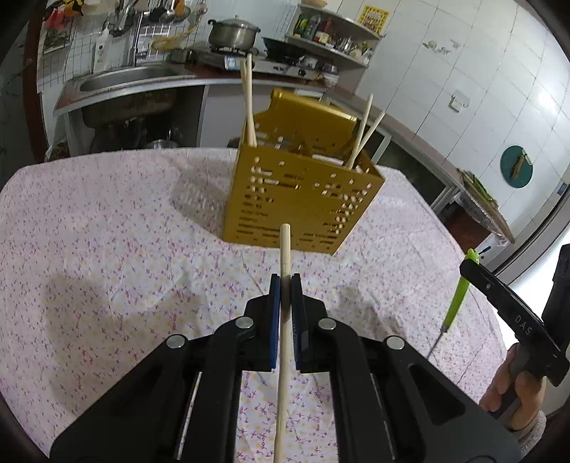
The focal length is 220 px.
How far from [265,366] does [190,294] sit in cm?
16.5

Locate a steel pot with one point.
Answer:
(233, 34)

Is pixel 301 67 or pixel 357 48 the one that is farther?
pixel 357 48

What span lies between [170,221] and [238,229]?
0.089 m

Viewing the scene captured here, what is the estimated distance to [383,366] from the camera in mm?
59

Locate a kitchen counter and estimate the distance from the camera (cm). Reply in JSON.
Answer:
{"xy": [149, 89], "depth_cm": 54.1}

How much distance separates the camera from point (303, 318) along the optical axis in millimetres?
80

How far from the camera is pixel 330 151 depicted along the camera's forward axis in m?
0.263

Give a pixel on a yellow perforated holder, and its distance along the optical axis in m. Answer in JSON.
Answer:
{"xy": [303, 199], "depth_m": 0.221}

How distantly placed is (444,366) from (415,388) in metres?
0.317

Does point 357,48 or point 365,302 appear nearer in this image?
point 365,302

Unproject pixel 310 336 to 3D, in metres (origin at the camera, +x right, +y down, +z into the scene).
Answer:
(0.009, 0.039, 0.072)

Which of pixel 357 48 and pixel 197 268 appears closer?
pixel 197 268

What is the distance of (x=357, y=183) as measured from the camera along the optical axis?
0.696 feet

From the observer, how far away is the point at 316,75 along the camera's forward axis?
1.365 m

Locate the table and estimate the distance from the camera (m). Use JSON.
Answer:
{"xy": [106, 249], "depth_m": 0.189}

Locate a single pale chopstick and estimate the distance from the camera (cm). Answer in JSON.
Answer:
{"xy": [283, 356], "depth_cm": 10.6}

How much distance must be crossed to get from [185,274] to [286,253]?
13.5 centimetres

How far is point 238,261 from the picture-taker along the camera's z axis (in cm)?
24.4

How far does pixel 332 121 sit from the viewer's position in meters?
0.233

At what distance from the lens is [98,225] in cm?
20.0

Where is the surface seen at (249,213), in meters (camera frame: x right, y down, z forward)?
(-0.037, -0.014, 0.230)
